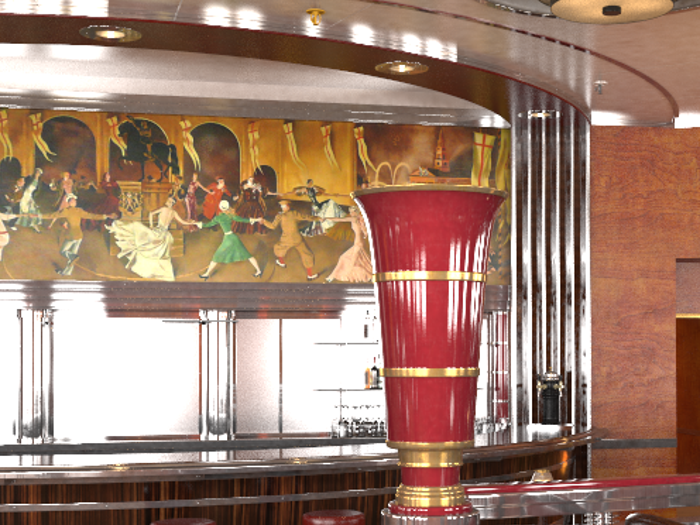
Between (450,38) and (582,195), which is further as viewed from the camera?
(582,195)

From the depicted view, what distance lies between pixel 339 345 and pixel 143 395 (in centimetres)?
163

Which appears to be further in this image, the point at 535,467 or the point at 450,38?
the point at 535,467

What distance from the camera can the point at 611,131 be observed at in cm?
1041

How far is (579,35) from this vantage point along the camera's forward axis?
7748 mm

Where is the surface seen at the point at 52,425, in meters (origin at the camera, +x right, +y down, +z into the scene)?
(-2.33, 1.30, 10.09)

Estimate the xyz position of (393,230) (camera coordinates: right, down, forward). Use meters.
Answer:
(0.10, -0.07, 2.95)

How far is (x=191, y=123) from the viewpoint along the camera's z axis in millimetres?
10225

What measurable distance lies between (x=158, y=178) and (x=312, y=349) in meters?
1.84

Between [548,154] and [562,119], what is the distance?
0.41 meters

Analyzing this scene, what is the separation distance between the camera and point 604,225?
10341 mm

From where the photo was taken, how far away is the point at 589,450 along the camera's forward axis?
33.3ft

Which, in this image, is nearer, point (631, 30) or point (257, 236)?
point (631, 30)

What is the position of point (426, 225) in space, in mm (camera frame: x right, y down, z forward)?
(180, -86, 2919)

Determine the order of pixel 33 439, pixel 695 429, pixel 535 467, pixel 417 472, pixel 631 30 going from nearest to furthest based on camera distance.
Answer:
1. pixel 417 472
2. pixel 631 30
3. pixel 535 467
4. pixel 33 439
5. pixel 695 429

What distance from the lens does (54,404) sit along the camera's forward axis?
1011 centimetres

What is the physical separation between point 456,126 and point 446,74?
76.0 inches

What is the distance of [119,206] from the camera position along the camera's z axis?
10.1m

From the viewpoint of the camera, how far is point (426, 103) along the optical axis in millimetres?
10438

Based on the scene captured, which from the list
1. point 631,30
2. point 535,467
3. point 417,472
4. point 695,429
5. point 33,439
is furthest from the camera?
point 695,429

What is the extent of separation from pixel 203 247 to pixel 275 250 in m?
0.57

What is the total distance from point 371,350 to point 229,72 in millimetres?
2529

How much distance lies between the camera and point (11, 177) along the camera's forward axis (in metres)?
10.0
